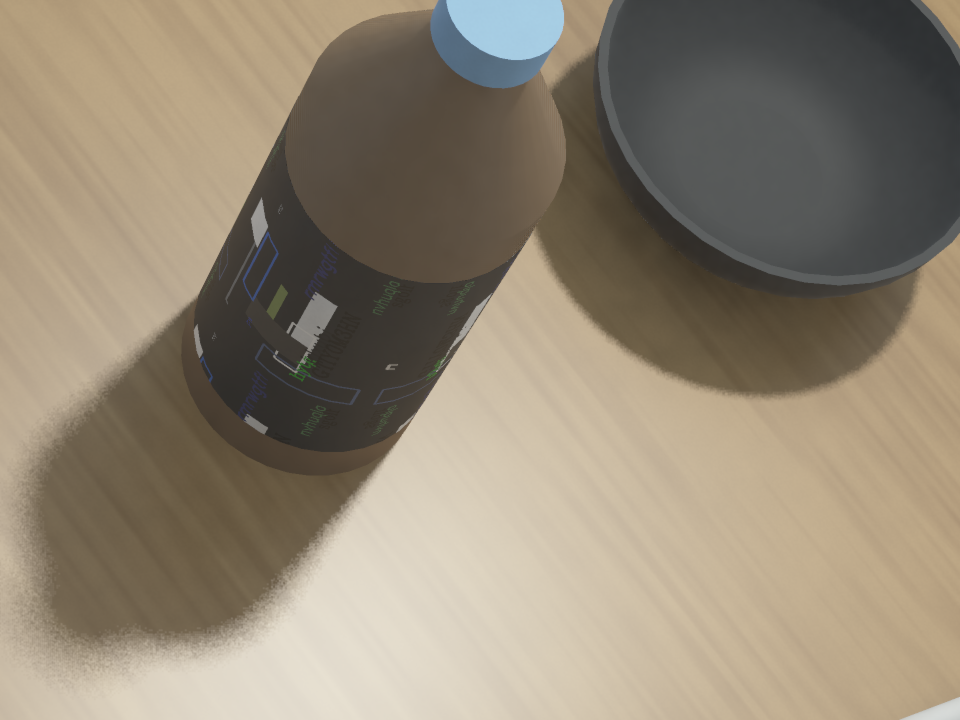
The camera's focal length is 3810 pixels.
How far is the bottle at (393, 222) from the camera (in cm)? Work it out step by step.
Physical size ~ 6.8 cm
Edges: (267, 159), (502, 278)
Apparent size = sqrt((502 - 267)**2 + (278 - 159)**2) = 263 px
Depth = focal length * physical size / apparent size = 3810 * 6.8 / 263 = 98.5 cm
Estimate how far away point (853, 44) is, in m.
1.167
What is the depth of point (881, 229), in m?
1.147
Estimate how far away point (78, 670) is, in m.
1.011
